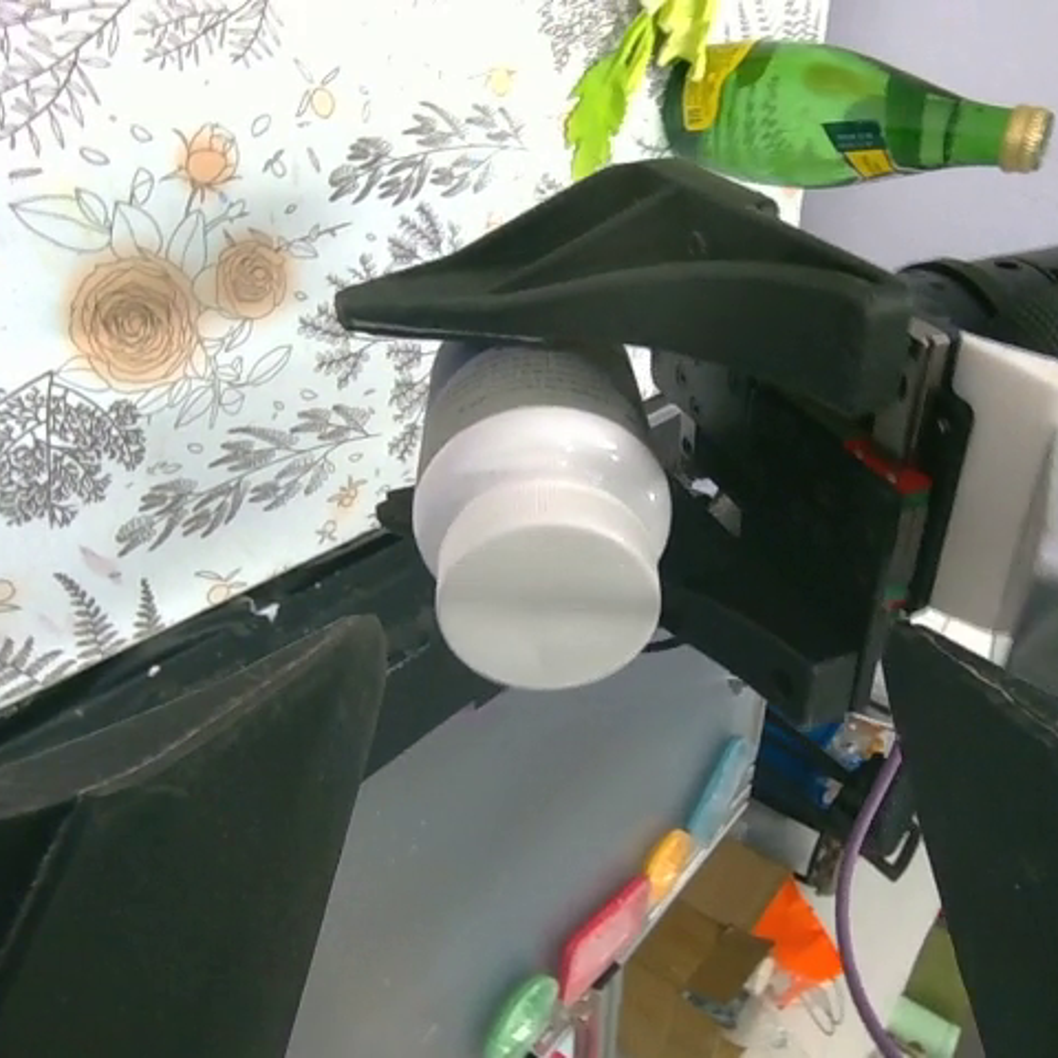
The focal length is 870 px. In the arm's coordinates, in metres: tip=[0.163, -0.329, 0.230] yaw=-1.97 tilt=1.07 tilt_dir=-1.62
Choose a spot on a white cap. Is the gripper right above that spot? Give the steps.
White cap: pixel (549, 567)
Spot straight below the gripper: (602, 629)
Error right in the picture ≈ -0.005 m
Error up in the picture ≈ 0.013 m
Picture right, in the arm's axes = (cos(yaw), sin(yaw)) = (cos(-1.97), sin(-1.97)) = (-0.389, -0.921)
Picture up, in the arm's axes = (-sin(yaw), cos(yaw)) = (0.921, -0.389)
Move = error right × picture right + error up × picture up = -0.005 × (-0.389, -0.921) + 0.013 × (0.921, -0.389) = (0.014, 0.000) m
Target = tip + move = (0.163, -0.329) + (0.014, 0.000) = (0.177, -0.329) m
Length of the move = √(0.014² + 0.000²) = 0.014 m
Lined up (within 0.02 m)? 0.014 < 0.02, so yes
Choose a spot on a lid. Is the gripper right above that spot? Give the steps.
Lid: pixel (1028, 126)
Spot straight below the gripper: (602, 629)
Error right in the picture ≈ 0.347 m
Error up in the picture ≈ 0.044 m
Picture right, in the arm's axes = (cos(yaw), sin(yaw)) = (cos(-1.97), sin(-1.97)) = (-0.389, -0.921)
Picture up, in the arm's axes = (-sin(yaw), cos(yaw)) = (0.921, -0.389)
Move = error right × picture right + error up × picture up = 0.347 × (-0.389, -0.921) + 0.044 × (0.921, -0.389) = (-0.094, -0.337) m
Target = tip + move = (0.163, -0.329) + (-0.094, -0.337) = (0.069, -0.666) m
Length of the move = √((-0.094)² + (-0.337)²) = 0.350 m
Lined up (within 0.02 m)? 0.350 ≥ 0.02, so no
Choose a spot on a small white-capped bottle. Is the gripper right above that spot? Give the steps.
Small white-capped bottle: pixel (543, 512)
Spot straight below the gripper: (602, 629)
Error right in the picture ≈ -0.004 m
Error up in the picture ≈ 0.022 m
Picture right, in the arm's axes = (cos(yaw), sin(yaw)) = (cos(-1.97), sin(-1.97)) = (-0.389, -0.921)
Picture up, in the arm's axes = (-sin(yaw), cos(yaw)) = (0.921, -0.389)
Move = error right × picture right + error up × picture up = -0.004 × (-0.389, -0.921) + 0.022 × (0.921, -0.389) = (0.022, -0.005) m
Target = tip + move = (0.163, -0.329) + (0.022, -0.005) = (0.185, -0.334) m
Length of the move = √(0.022² + (-0.005)²) = 0.023 m
Lined up (within 0.02 m)? 0.023 ≥ 0.02, so no
